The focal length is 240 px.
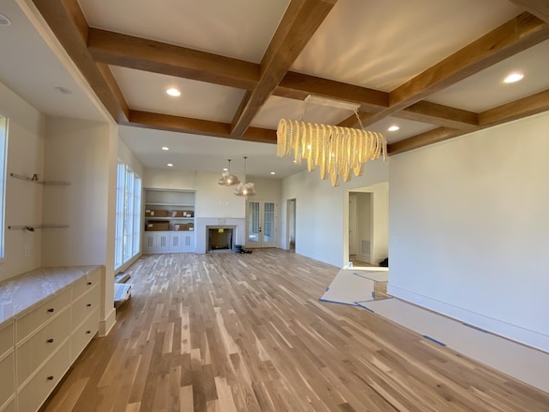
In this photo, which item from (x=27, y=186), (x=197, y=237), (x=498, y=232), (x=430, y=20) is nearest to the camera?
(x=430, y=20)

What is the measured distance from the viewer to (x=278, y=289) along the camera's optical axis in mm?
4745

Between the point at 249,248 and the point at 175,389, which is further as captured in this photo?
the point at 249,248

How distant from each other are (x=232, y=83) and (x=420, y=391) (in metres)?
3.11

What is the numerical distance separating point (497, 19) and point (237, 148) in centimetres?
463

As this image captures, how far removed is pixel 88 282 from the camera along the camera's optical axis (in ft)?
7.94

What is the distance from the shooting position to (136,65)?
1957mm

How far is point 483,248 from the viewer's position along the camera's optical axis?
11.1 feet

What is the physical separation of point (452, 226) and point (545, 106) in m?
1.73

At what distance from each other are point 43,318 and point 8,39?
1.87 m

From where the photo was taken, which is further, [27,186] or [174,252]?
[174,252]

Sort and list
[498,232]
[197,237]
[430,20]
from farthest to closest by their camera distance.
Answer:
[197,237] > [498,232] > [430,20]

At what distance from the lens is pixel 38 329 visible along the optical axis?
161cm

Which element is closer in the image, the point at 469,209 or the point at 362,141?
the point at 362,141

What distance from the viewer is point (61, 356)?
190cm

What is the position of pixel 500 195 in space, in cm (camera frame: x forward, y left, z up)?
(325, -291, 13)

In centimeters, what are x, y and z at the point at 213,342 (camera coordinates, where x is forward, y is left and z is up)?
(272, 70, -156)

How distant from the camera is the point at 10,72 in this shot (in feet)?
6.09

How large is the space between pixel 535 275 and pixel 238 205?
26.3 ft

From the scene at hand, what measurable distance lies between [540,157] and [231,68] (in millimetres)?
3576

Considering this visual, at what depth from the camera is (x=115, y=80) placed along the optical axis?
2485mm

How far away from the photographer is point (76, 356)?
2157 mm

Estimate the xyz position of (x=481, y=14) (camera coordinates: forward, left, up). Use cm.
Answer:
(171, -137, 127)
